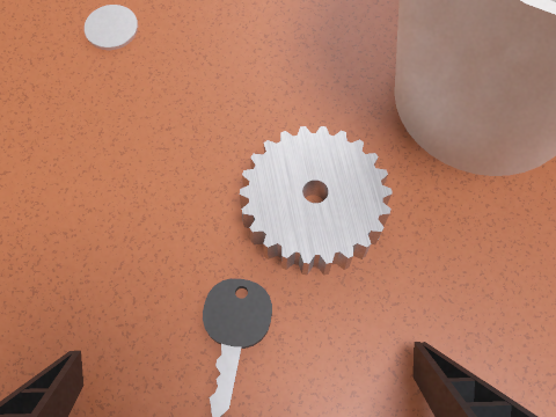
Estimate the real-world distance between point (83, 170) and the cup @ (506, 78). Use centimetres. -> Roughly 13.7 cm in a straight line.
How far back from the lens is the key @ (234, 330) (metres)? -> Depth: 0.188 m.
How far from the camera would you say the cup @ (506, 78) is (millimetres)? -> Depth: 153 mm.
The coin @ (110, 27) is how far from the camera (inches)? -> 9.2 in or so.
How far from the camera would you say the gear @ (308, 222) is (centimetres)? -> Looks like 19.3 cm.
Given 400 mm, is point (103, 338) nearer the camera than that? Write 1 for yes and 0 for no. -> 1
